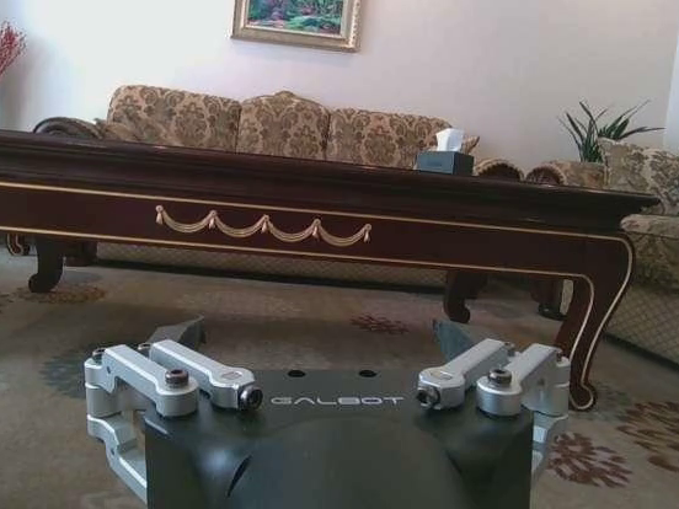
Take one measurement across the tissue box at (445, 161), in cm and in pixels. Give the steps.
Physical size ≈ 16.1 cm
Edges: (415, 159), (473, 164)
Size in pixels = √((473 - 415)² + (164 - 159)²) = 58 px
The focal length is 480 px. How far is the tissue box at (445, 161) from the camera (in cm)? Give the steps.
Depth = focal length · physical size / size in pixels = 480 · 16.1 / 58 = 133.2 cm
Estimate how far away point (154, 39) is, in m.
3.03
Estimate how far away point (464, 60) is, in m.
3.15
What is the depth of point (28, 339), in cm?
122.3
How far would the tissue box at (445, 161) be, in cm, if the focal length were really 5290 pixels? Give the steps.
Depth = focal length · physical size / size in pixels = 5290 · 16.1 / 58 = 1468.4 cm
